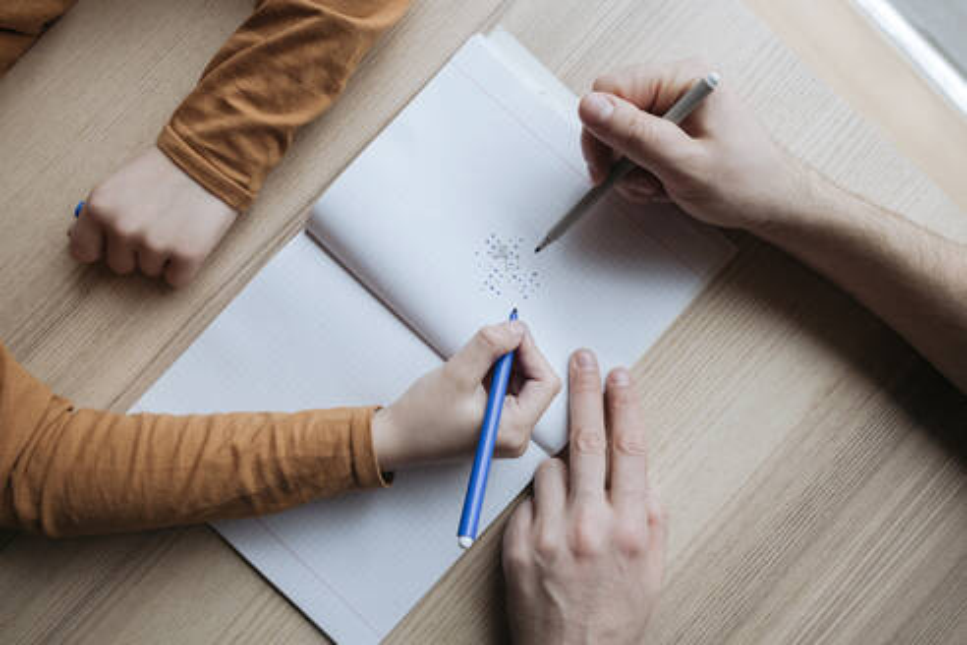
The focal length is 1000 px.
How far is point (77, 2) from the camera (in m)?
0.605
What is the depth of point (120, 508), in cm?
56.7
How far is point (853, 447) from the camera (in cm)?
62.1
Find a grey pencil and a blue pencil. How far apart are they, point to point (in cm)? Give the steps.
Grey pencil: at (627, 164), depth ≈ 58.2 cm
Blue pencil: at (484, 449), depth ≈ 55.7 cm
Difference in the image plane ≈ 18.4 cm
Depth difference = 58.2 - 55.7 = 2.5 cm
Distance = √(difference in the image plane² + depth difference²) = √(18.4² + 2.5²) = 18.6 cm
